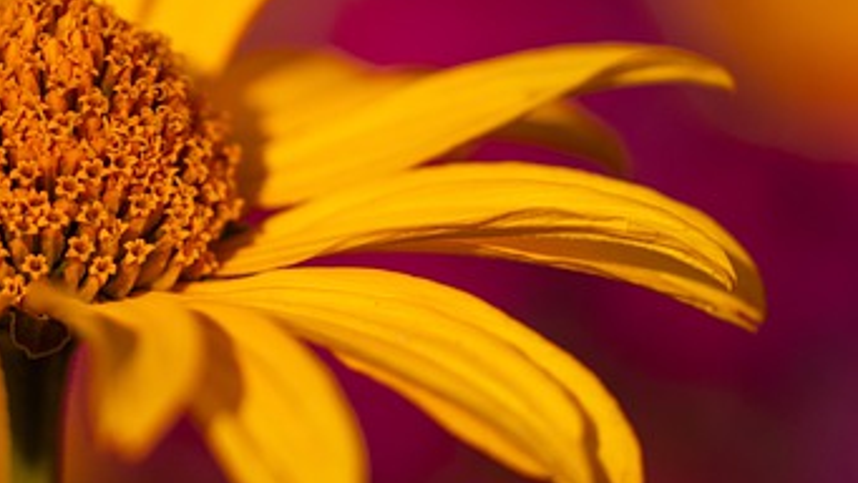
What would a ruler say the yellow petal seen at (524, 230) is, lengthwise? 1.0 inches
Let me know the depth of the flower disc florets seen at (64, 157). 6.0 inches
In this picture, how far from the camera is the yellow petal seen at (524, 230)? 5.6 inches
